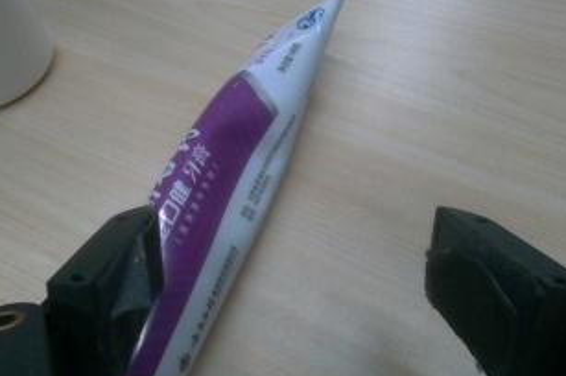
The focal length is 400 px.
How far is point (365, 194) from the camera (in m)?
0.15
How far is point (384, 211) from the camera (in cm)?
14.8
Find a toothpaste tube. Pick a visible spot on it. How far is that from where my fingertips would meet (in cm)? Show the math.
Where the fingertips would meet: at (288, 233), depth ≈ 11.2 cm
Toothpaste tube: at (216, 187), depth ≈ 12.6 cm
Forward = object depth - fingertip depth = 12.6 - 11.2 = 1.4 cm
Right of the fingertips ≈ -2.2 cm
Down from the fingertips ≈ -1.4 cm
Straight-line distance = √(forward² + right² + down²) = √(1.4² + (-2.2)² + (-1.4)²) = 3.0 cm
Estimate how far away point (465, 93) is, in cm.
17.8
